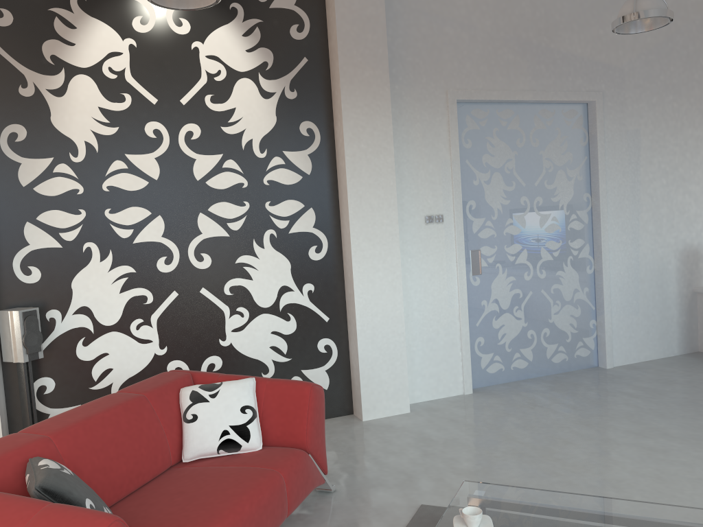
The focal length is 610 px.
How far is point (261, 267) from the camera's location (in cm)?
453

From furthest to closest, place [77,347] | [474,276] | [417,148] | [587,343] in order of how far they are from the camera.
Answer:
1. [587,343]
2. [474,276]
3. [417,148]
4. [77,347]

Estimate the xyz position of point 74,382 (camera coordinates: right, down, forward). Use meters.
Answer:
(-1.87, 0.81, 4.12)

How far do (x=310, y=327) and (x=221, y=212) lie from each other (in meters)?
1.10

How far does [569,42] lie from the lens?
17.8 ft

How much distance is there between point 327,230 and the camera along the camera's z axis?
4700mm

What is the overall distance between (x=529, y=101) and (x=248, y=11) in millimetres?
2531

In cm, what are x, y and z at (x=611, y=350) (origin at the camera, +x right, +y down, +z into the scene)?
(243, 81, 568)

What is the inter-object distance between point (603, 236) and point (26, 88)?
4805 millimetres

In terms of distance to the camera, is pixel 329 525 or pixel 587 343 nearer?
pixel 329 525

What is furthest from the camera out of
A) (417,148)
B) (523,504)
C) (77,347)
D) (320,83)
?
(417,148)

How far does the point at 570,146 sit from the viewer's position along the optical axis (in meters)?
5.57

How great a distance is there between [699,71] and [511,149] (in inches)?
89.1

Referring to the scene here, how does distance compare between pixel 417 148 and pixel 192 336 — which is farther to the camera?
pixel 417 148

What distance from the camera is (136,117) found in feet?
13.8

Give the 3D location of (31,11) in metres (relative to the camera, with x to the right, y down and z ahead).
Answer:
(-2.07, -1.64, 3.95)

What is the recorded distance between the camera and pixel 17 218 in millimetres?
3964

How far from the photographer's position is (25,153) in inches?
156

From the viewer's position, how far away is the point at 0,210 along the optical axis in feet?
12.9

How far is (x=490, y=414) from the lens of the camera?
461cm

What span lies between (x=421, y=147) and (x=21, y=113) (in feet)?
9.47

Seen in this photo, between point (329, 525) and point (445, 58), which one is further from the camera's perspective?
point (445, 58)

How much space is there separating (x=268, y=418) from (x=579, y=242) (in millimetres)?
3671
